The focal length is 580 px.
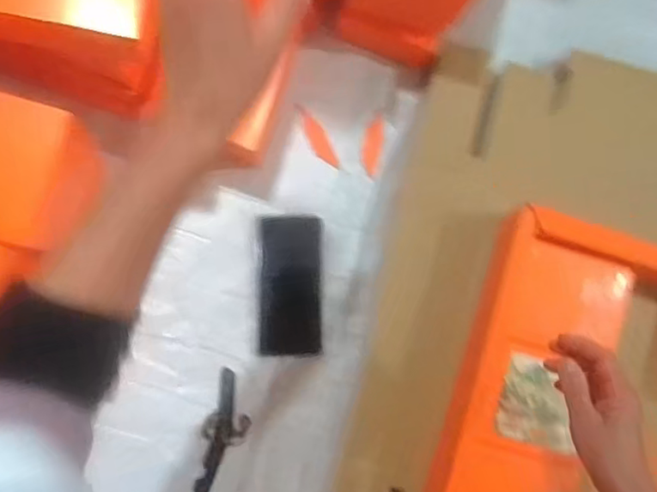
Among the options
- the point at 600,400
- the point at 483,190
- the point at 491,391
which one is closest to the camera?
the point at 600,400

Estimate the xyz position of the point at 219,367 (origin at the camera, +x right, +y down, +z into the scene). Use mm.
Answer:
(-127, 143, 670)

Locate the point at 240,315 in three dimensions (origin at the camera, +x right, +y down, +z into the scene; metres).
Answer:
(-0.101, 0.081, 0.667)

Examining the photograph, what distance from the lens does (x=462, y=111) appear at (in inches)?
26.51

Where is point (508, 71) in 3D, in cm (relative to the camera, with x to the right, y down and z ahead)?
(21.1, -20.2, 68.4)

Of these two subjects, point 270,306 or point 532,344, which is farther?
point 270,306

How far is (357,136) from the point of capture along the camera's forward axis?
70.1 centimetres

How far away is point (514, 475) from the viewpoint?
1.999ft

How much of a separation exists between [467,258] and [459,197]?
0.073 meters

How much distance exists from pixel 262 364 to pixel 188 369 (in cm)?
8.7

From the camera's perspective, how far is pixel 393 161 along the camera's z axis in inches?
27.51

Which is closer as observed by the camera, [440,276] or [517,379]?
[517,379]

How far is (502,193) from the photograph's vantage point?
0.661 m

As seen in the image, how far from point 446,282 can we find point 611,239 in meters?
0.179

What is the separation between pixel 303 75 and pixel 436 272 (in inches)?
10.84

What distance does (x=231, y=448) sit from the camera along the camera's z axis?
651mm

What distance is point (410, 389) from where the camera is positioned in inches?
25.27

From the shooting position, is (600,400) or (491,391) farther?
(491,391)

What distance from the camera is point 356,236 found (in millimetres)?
691

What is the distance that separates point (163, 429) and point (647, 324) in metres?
0.588

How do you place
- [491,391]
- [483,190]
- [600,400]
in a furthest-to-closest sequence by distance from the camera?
[483,190] > [491,391] > [600,400]

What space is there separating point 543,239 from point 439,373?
18.5 cm

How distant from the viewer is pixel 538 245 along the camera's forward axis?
0.601m
